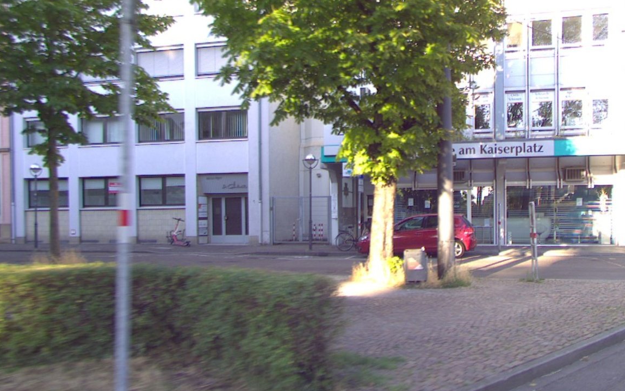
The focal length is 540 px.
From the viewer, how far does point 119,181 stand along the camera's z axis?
26.9 meters

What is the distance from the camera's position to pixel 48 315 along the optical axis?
16.0ft

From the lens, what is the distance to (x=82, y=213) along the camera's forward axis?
89.6 ft

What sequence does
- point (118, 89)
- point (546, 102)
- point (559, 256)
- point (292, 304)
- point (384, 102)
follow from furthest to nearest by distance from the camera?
point (546, 102) → point (559, 256) → point (118, 89) → point (384, 102) → point (292, 304)

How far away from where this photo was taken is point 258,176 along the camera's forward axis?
24.6 meters

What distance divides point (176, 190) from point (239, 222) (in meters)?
6.70

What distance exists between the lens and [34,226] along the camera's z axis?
2798 centimetres

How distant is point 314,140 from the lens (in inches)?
1113

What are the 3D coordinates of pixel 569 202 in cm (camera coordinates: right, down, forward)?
(1207, 31, 2456)

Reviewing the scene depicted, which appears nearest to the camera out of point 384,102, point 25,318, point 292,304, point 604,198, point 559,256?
point 25,318

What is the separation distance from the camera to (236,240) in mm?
25992

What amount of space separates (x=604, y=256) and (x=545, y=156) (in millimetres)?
6622

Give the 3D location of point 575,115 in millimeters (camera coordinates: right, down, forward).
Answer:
(11066, -3253, 22100)

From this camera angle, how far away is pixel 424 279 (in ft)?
34.8

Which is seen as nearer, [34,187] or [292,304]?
[292,304]

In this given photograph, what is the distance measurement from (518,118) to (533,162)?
4.25 metres

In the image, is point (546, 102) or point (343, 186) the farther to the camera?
point (343, 186)

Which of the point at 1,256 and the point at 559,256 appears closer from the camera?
the point at 559,256

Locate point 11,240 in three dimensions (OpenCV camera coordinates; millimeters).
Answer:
(-15032, 2228, 28156)

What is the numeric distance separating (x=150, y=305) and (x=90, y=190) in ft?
82.5

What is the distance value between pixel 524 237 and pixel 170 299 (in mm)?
22158

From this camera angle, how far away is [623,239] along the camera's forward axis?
802 inches

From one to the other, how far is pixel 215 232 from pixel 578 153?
16307 millimetres
